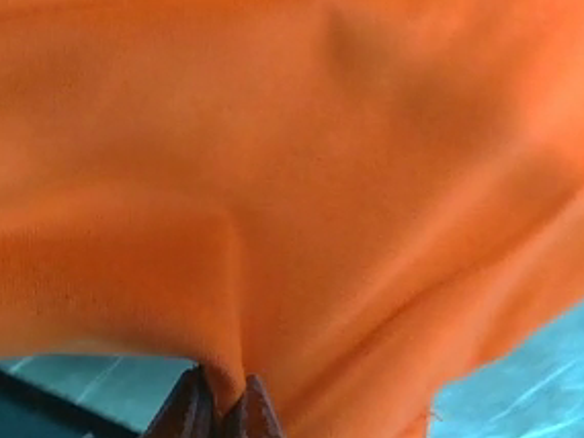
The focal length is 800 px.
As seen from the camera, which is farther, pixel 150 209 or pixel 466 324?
pixel 466 324

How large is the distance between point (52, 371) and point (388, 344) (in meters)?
0.077

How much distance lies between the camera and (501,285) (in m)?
0.181

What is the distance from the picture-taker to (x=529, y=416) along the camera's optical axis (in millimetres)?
227

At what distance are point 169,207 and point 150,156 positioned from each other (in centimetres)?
1.1

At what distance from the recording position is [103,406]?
0.188 m

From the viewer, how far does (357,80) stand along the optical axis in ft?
0.522

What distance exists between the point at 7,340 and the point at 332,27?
8.6 centimetres

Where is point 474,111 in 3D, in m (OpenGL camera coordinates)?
(0.036, 0.021, -0.165)

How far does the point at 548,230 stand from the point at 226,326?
7.5cm

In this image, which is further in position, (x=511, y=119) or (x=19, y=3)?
(x=511, y=119)

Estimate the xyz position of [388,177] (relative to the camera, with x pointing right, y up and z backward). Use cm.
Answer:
(1.9, 0.8, -16.6)

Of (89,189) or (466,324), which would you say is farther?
(466,324)

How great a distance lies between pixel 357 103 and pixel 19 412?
4.07 inches

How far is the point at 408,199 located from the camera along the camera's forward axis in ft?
0.549

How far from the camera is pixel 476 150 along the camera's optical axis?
6.58 inches

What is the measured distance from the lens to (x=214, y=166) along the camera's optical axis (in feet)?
0.513

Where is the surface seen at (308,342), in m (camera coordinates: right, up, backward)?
(0.003, -0.026, -0.169)

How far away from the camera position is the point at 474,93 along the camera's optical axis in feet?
0.539

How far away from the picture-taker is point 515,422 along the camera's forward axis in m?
0.227

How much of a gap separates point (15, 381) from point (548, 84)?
0.437ft
